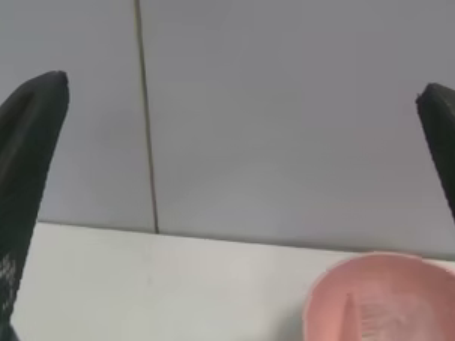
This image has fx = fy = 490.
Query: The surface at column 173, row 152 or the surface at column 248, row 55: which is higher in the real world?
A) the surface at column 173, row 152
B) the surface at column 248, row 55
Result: B
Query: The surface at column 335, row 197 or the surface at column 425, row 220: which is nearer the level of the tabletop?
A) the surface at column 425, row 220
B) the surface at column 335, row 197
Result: A
